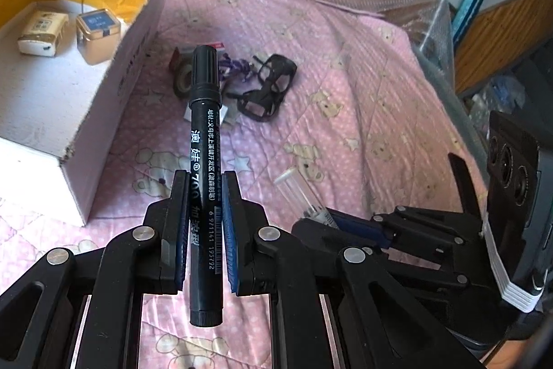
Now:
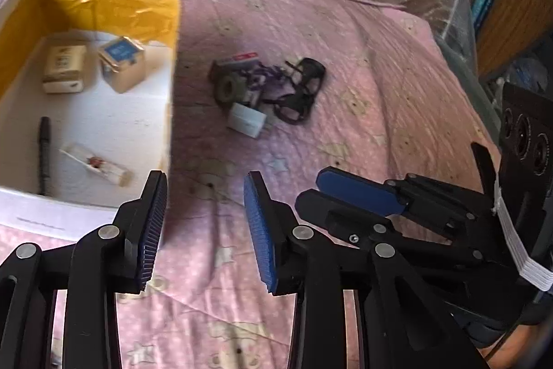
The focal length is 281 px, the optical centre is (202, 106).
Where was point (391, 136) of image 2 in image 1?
[365, 141]
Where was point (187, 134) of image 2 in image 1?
[141, 124]
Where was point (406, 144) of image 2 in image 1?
[381, 150]
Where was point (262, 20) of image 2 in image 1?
[233, 16]
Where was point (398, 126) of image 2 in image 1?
[372, 131]
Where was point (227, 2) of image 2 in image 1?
out of view
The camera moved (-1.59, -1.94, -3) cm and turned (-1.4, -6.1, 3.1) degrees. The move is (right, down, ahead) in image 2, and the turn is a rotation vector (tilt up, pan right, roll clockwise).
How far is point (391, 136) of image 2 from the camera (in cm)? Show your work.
Match in image 1: (365, 141)
Lens distortion: too large to triangulate
Depth by eye ~ 39.3 cm
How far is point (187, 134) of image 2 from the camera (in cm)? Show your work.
Match in image 1: (141, 124)
Lens distortion: small
Corrected for the turn = (141, 124) rotated by (1.4, 6.1, -3.1) degrees = (173, 119)
Disparity in y = 119 - 134 = -15 px
Pixels from centre = 119 - 106 = 13 px
Depth = (focal length * move down - pixels from centre * move ahead) / disparity = (281 * (-1.94) - 13 * (-3)) / (-15) = (-545.14 - (-39)) / (-15) = -506.14 / (-15) = 33.7 cm
